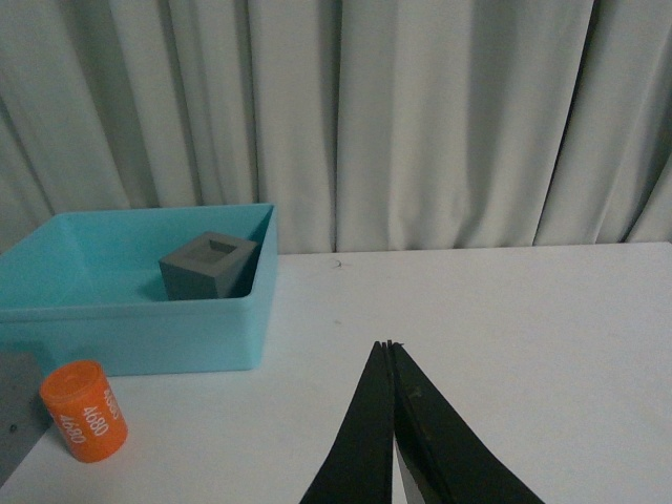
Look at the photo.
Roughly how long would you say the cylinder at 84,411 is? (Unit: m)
0.092 metres.
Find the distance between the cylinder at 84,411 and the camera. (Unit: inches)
13.4 inches.
